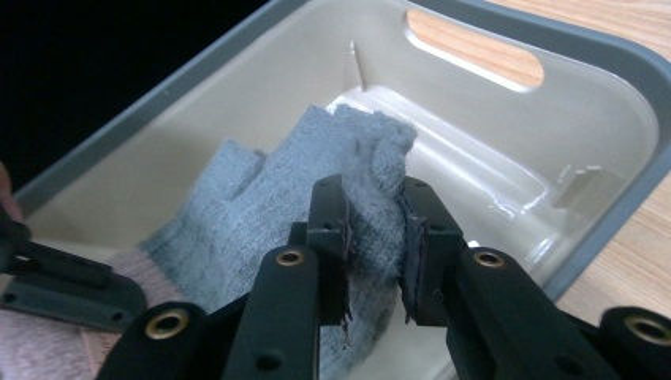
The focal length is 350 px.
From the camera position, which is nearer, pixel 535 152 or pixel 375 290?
pixel 375 290

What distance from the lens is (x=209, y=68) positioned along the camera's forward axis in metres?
0.191

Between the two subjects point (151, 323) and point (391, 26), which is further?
point (391, 26)

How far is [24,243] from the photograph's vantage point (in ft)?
0.326

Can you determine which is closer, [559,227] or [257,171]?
[257,171]

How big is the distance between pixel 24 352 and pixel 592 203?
22.3cm

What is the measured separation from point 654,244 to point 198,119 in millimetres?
248

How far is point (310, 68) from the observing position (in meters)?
0.233

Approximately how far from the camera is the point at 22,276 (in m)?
0.098

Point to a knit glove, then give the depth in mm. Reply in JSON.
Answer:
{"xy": [261, 230], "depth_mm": 109}

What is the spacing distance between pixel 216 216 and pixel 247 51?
11.7cm

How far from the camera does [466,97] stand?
19.8 cm

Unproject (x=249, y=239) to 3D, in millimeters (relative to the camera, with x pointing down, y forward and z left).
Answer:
(16, 107, 27)

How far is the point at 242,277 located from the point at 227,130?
0.139 metres

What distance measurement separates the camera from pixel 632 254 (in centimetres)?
16.7

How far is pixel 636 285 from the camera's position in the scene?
0.160m

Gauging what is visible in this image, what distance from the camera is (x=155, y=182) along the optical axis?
0.676 feet

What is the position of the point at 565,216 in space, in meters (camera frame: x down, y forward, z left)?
(0.014, 0.181, -0.122)
